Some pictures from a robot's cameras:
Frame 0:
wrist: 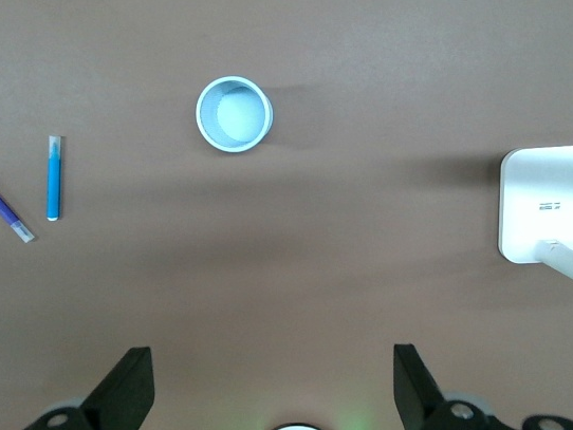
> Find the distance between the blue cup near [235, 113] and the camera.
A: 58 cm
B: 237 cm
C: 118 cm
A
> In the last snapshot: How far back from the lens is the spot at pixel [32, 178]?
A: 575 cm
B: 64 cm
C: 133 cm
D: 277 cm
B
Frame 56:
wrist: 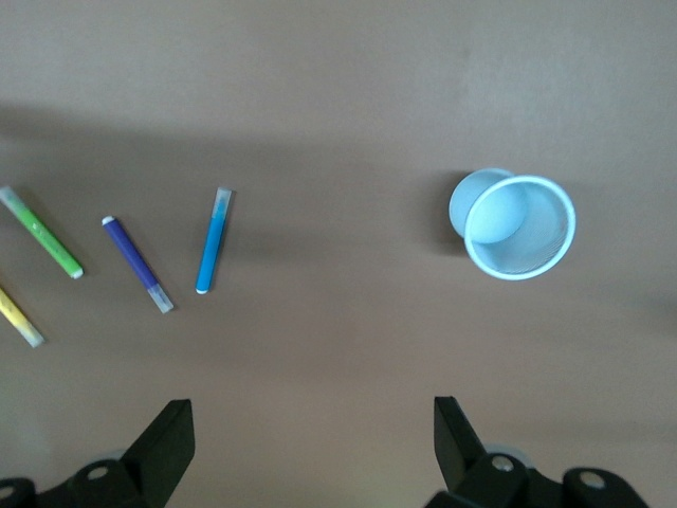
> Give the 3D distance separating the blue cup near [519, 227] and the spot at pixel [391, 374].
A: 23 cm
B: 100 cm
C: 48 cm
A
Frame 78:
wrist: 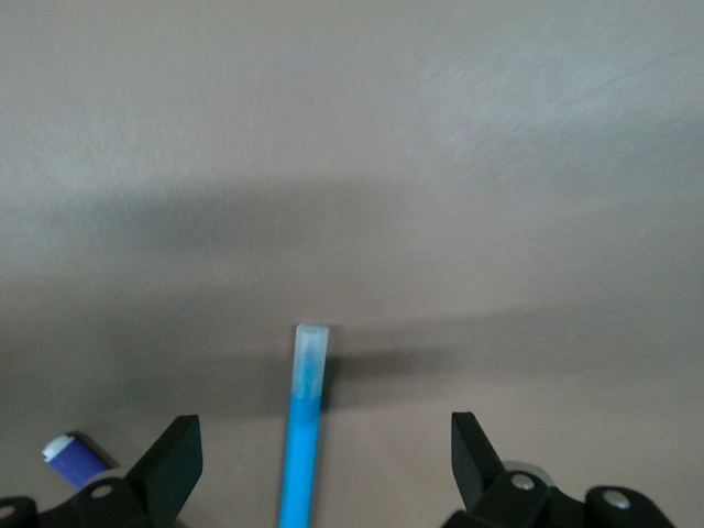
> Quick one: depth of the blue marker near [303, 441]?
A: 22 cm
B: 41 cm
A
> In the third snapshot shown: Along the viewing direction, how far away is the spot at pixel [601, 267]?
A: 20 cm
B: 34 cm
A
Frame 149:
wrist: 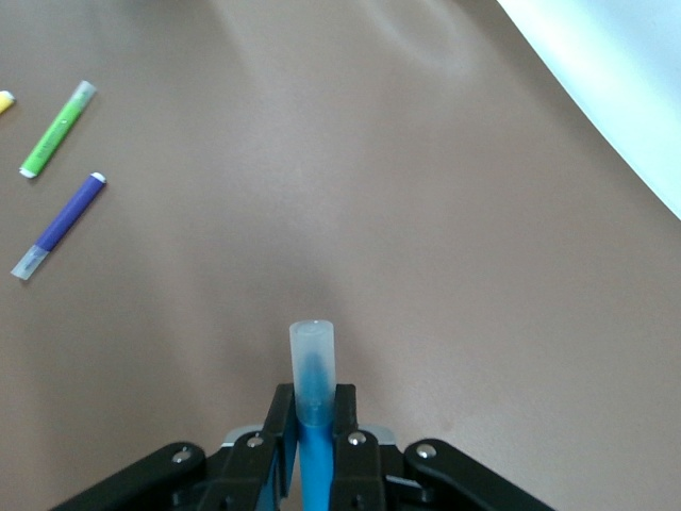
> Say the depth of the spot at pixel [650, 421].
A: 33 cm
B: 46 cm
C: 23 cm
A
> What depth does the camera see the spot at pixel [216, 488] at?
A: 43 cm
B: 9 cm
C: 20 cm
B
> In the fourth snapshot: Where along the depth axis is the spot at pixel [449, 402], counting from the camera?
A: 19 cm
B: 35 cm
B
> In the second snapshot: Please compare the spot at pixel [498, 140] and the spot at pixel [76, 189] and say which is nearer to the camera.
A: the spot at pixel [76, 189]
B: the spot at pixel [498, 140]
B
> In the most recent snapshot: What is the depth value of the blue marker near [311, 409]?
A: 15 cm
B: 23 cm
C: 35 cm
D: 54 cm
A
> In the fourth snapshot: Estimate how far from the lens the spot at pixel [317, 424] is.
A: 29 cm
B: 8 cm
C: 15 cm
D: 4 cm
C
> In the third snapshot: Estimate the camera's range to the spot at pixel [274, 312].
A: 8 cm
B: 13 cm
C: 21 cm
C
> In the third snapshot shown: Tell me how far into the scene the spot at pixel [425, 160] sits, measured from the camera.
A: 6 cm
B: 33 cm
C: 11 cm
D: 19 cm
D
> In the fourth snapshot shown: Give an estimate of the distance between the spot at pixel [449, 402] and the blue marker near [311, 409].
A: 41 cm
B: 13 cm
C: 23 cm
C
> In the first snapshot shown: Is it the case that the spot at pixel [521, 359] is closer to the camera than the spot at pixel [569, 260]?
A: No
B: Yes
A
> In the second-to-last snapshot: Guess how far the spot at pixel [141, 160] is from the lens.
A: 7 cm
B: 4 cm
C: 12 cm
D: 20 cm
D
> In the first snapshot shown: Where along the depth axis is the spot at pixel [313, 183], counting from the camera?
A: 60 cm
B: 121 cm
A
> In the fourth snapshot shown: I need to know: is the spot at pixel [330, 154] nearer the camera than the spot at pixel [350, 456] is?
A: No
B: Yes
A
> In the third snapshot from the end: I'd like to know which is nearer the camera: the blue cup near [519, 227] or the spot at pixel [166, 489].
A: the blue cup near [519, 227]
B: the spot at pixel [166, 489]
B
